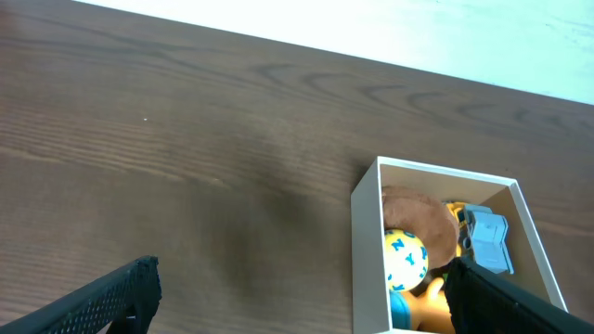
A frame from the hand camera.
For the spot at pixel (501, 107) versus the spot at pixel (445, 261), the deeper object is the spot at pixel (501, 107).
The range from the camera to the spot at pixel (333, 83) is 56.7 centimetres.
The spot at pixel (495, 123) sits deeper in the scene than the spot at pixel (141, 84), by 10.2 centimetres.
